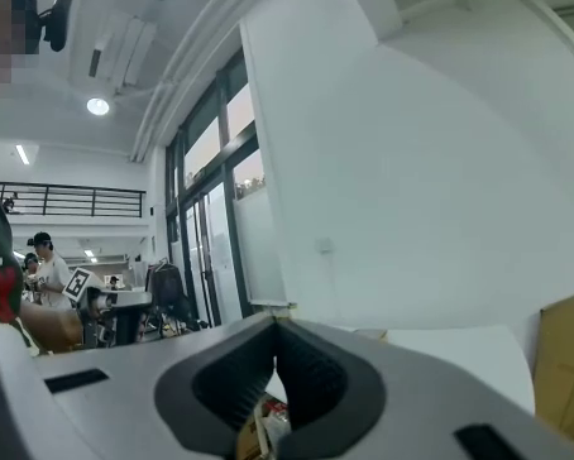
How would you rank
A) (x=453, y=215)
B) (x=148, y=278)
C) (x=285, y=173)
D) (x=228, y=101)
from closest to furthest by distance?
1. (x=453, y=215)
2. (x=285, y=173)
3. (x=228, y=101)
4. (x=148, y=278)

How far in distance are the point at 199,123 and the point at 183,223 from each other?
84.95 inches

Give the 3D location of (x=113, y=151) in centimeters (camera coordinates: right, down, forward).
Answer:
(-545.9, -244.7, 440.7)

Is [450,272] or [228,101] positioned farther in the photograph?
[228,101]

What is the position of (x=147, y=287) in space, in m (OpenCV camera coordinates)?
(-2.612, 1.114, 3.033)

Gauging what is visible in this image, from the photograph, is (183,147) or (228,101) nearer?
(228,101)

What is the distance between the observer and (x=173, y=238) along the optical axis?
4.028m

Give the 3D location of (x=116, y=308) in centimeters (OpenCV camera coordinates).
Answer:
(-30.1, 14.6, 25.8)

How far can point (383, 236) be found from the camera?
997 millimetres

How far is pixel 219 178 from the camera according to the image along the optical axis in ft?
8.777

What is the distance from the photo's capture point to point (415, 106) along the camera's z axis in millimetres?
836

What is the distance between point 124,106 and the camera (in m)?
3.442

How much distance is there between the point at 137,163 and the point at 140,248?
2.859 meters

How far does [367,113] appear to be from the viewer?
3.329 feet

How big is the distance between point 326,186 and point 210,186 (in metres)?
2.222

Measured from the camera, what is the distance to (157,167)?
170.62 inches

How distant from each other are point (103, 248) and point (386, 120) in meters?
8.242

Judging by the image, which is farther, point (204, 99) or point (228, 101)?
point (204, 99)

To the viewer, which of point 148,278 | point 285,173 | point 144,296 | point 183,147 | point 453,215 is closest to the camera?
point 144,296

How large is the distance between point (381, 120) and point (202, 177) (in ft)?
8.661

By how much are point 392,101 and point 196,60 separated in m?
3.858

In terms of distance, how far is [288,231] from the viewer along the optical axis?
1.412 m

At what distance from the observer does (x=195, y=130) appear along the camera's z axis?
3617 millimetres
